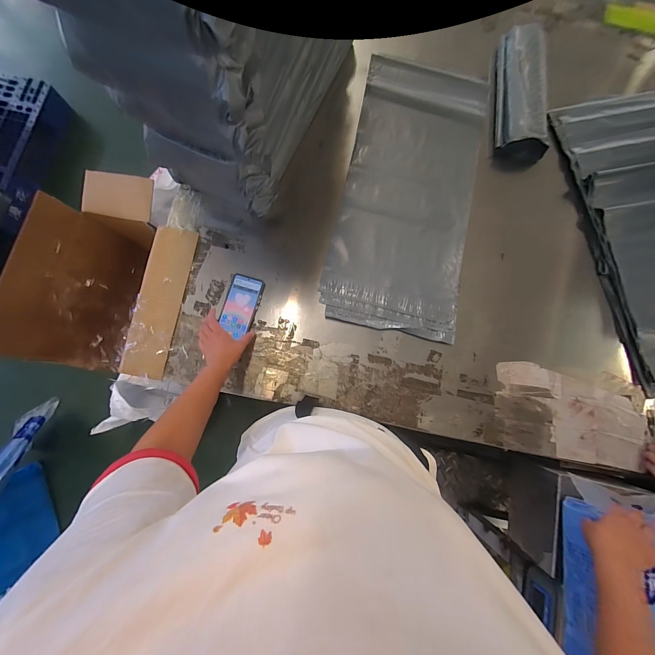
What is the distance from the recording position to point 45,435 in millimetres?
1369

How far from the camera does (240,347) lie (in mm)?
640

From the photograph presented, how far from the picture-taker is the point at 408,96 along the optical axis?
83.2 cm

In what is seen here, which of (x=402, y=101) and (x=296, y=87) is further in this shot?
(x=402, y=101)

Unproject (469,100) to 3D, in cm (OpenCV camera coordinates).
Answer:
(40.8, -65.1, 85.4)

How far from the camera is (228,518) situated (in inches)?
8.29

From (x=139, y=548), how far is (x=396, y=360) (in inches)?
24.02

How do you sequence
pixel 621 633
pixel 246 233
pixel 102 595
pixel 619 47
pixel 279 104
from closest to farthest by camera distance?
pixel 102 595
pixel 621 633
pixel 279 104
pixel 246 233
pixel 619 47

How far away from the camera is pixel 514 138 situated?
0.771m

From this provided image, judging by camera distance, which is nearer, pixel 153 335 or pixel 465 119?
pixel 153 335

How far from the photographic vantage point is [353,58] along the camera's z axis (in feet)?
2.802

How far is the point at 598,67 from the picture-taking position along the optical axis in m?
0.927

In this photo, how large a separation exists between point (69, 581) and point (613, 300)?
1084 mm

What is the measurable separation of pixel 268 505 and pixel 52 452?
5.750ft

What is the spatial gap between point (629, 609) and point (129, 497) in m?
0.624

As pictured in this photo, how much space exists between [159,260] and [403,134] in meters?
0.721

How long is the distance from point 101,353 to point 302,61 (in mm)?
949

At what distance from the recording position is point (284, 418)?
54.1cm

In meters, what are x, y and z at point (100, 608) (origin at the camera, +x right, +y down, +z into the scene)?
(-0.121, 0.150, 0.159)

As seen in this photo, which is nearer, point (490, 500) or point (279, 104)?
point (279, 104)

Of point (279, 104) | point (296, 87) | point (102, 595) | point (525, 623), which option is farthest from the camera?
point (296, 87)

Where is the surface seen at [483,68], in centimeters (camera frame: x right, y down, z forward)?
(46.1, -76.6, 87.8)

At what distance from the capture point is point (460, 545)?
0.239 metres
